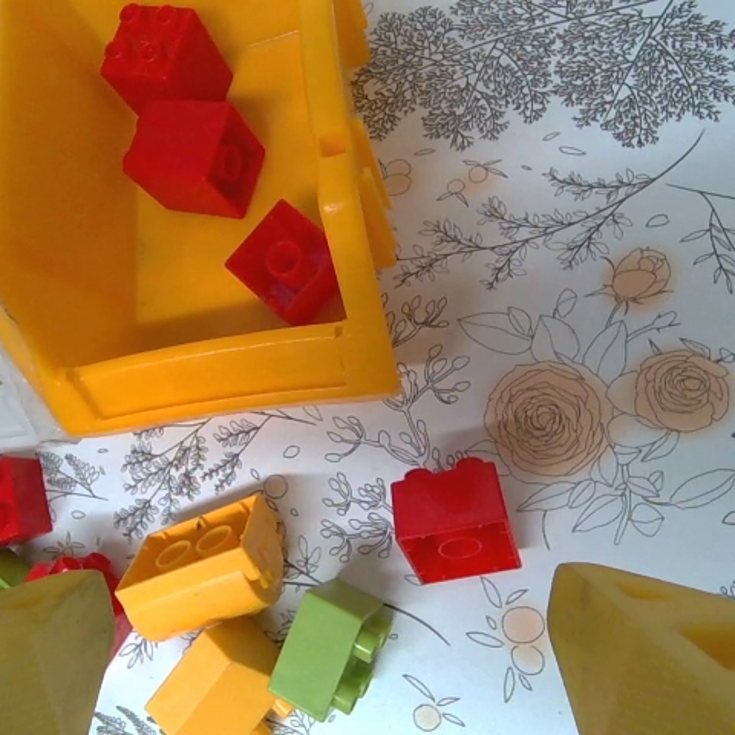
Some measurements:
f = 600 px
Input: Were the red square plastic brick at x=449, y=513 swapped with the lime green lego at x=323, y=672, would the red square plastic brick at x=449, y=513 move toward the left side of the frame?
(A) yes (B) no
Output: (A)
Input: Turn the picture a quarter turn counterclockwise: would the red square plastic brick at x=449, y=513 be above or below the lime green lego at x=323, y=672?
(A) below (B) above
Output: (B)
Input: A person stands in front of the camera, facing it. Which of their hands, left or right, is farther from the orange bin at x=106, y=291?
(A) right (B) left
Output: (B)
